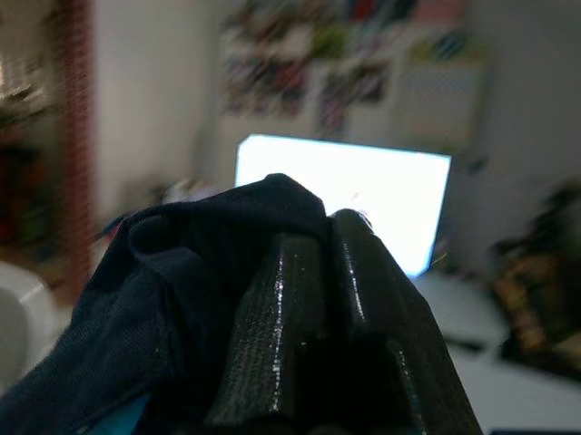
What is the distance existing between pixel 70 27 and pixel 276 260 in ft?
3.338

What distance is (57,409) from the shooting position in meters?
0.078

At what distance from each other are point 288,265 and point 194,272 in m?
0.027

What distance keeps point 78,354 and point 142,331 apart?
0.020 m

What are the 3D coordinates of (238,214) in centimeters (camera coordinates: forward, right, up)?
(9.1, -1.2, -0.1)

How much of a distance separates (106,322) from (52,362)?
0.050ft

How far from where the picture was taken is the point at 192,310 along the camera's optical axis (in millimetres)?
81

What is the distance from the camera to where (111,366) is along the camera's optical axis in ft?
0.251

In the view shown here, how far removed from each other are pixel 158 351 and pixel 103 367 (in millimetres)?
15

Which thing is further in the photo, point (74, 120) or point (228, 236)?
point (74, 120)

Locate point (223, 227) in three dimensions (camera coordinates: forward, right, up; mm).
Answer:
(94, -16, -4)

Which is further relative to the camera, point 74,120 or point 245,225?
point 74,120

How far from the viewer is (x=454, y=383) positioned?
60 mm

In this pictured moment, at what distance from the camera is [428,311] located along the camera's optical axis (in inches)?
2.71

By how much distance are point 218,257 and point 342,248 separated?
33 millimetres

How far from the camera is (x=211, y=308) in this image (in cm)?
8.3

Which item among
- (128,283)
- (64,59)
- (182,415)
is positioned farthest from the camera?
(64,59)

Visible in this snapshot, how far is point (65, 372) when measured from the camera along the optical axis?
0.083m

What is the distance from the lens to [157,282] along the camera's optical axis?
0.087 metres

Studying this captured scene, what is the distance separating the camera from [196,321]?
8.0cm

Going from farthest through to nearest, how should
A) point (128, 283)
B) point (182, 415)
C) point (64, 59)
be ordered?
1. point (64, 59)
2. point (128, 283)
3. point (182, 415)

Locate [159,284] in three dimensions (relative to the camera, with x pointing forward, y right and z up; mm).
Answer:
(87, -30, -17)

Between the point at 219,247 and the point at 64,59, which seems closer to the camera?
the point at 219,247
